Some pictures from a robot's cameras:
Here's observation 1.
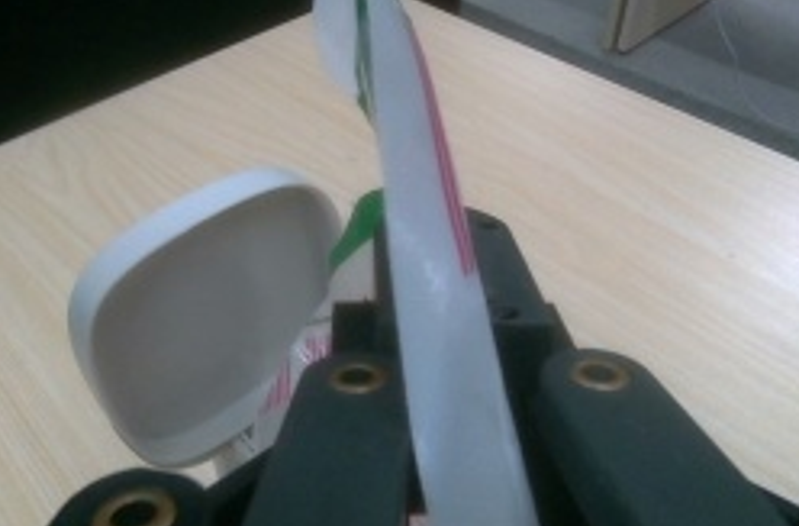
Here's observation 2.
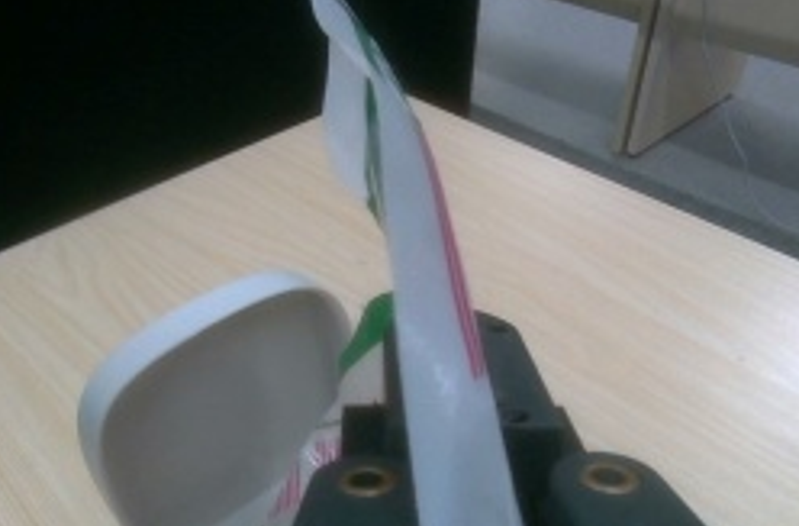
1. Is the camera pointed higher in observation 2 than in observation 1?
Yes.
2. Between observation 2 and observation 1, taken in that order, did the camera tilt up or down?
Down.
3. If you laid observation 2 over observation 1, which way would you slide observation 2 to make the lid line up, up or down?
Up.
